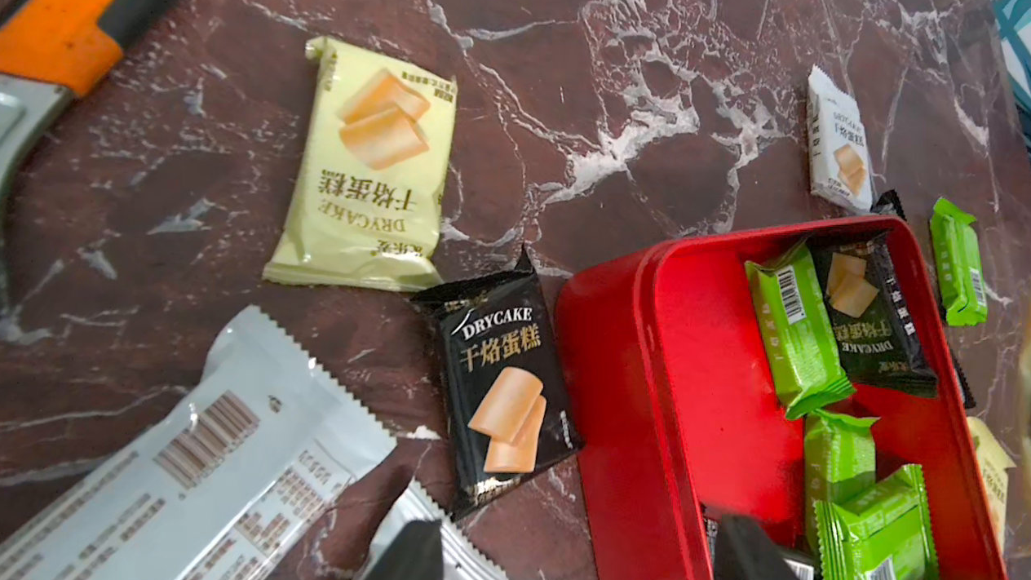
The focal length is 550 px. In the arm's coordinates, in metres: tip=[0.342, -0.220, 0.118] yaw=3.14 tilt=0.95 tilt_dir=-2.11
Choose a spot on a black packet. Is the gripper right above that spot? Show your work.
Black packet: at (488, 311)
Spot straight below the gripper: (391, 483)
Error right in the picture ≈ 0.021 m
Error up in the picture ≈ 0.051 m
Picture right, in the arm's axes = (cos(yaw), sin(yaw)) = (cos(3.14), sin(3.14)) = (-1.000, 0.002)
Picture up, in the arm's axes = (-sin(yaw), cos(yaw)) = (-0.002, -1.000)
Move = error right · picture right + error up · picture up = 0.021 · (-1.000, 0.002) + 0.051 · (-0.002, -1.000) = (-0.021, -0.051) m
Target = tip + move = (0.342, -0.220) + (-0.021, -0.051) = (0.321, -0.271) m
Distance to move = √((-0.021)² + (-0.051)²) = 0.055 m
Lined up (within 0.02 m)? 0.055 ≥ 0.02, so no
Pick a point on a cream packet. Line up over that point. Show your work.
Cream packet: at (363, 223)
Spot straight below the gripper: (391, 483)
Error right in the picture ≈ -0.020 m
Error up in the picture ≈ 0.074 m
Picture right, in the arm's axes = (cos(yaw), sin(yaw)) = (cos(3.14), sin(3.14)) = (-1.000, 0.002)
Picture up, in the arm's axes = (-sin(yaw), cos(yaw)) = (-0.002, -1.000)
Move = error right · picture right + error up · picture up = -0.020 · (-1.000, 0.002) + 0.074 · (-0.002, -1.000) = (0.020, -0.074) m
Target = tip + move = (0.342, -0.220) + (0.020, -0.074) = (0.362, -0.294) m
Distance to move = √(0.020² + (-0.074)²) = 0.077 m
Lined up to begin with (within 0.02 m)? 0.077 ≥ 0.02, so no
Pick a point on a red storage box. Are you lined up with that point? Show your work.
Red storage box: at (657, 437)
Spot straight below the gripper: (391, 483)
Error right in the picture ≈ 0.066 m
Error up in the picture ≈ 0.013 m
Picture right, in the arm's axes = (cos(yaw), sin(yaw)) = (cos(3.14), sin(3.14)) = (-1.000, 0.002)
Picture up, in the arm's axes = (-sin(yaw), cos(yaw)) = (-0.002, -1.000)
Move = error right · picture right + error up · picture up = 0.066 · (-1.000, 0.002) + 0.013 · (-0.002, -1.000) = (-0.066, -0.013) m
Target = tip + move = (0.342, -0.220) + (-0.066, -0.013) = (0.276, -0.233) m
Distance to move = √((-0.066)² + (-0.013)²) = 0.067 m
Lined up (within 0.02 m)? 0.067 ≥ 0.02, so no
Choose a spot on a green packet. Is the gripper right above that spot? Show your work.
Green packet: at (787, 298)
Spot straight below the gripper: (391, 483)
Error right in the picture ≈ 0.186 m
Error up in the picture ≈ 0.071 m
Picture right, in the arm's axes = (cos(yaw), sin(yaw)) = (cos(3.14), sin(3.14)) = (-1.000, 0.002)
Picture up, in the arm's axes = (-sin(yaw), cos(yaw)) = (-0.002, -1.000)
Move = error right · picture right + error up · picture up = 0.186 · (-1.000, 0.002) + 0.071 · (-0.002, -1.000) = (-0.186, -0.071) m
Target = tip + move = (0.342, -0.220) + (-0.186, -0.071) = (0.156, -0.291) m
Distance to move = √((-0.186)² + (-0.071)²) = 0.199 m
Lined up (within 0.02 m)? 0.199 ≥ 0.02, so no
